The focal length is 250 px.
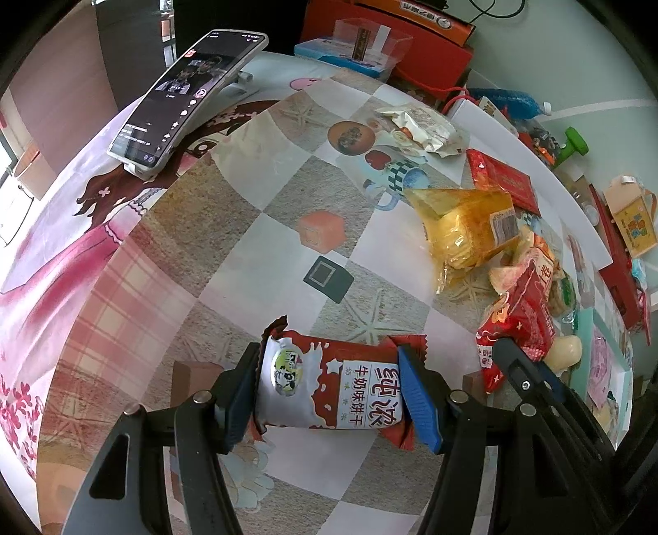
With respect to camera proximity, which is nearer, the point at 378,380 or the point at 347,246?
the point at 378,380

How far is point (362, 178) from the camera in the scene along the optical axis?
17.5 cm

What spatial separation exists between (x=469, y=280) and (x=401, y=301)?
64mm

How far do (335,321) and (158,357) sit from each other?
9.8 cm

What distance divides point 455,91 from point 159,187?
0.395 m

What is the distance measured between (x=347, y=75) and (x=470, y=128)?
0.575 feet

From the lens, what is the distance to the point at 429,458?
120 mm

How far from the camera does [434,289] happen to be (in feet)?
0.515

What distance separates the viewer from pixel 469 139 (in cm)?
22.8

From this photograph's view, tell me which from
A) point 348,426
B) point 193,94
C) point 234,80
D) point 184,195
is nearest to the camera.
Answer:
point 348,426

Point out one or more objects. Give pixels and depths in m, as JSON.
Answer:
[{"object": "checked tablecloth", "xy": [255, 247], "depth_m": 0.141}, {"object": "stand", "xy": [244, 77], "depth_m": 0.180}, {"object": "red-and-white milk biscuit packet", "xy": [325, 391], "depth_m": 0.094}]

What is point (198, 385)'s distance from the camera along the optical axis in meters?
0.111

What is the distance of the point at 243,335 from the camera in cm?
12.5

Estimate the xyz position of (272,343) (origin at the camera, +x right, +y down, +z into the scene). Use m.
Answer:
(-0.022, 0.024, 0.097)

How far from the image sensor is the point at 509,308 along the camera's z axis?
12.2 centimetres

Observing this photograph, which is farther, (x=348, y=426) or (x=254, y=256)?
(x=254, y=256)

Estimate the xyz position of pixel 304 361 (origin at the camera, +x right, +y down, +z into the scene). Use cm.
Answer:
(-0.9, 3.1, 9.6)

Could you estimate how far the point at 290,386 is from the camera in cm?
9.2
